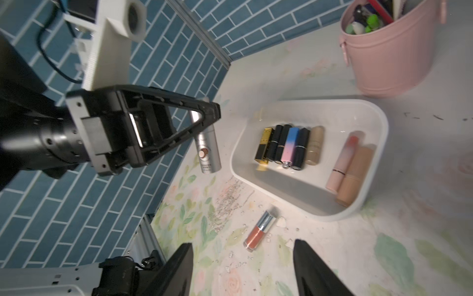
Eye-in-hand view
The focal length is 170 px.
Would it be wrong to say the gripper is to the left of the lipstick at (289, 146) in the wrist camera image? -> No
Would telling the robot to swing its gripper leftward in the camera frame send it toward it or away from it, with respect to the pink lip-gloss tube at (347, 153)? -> Away from it
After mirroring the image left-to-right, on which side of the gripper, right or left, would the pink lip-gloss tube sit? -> Left
